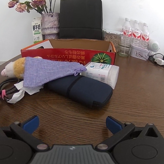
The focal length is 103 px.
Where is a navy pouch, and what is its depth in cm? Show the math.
Position in the image: (82, 89)
Edges: (54, 79), (109, 99)
Size in the image = sqrt((109 - 54)^2 + (99 - 79)^2) = 59 px
Actual size: about 11.6 cm
Distance from the camera = focal length * actual size / size in the image = 103 * 11.6 / 59 = 20.3 cm
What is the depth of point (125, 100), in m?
0.203
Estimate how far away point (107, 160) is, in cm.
4.3
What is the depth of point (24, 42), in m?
0.782
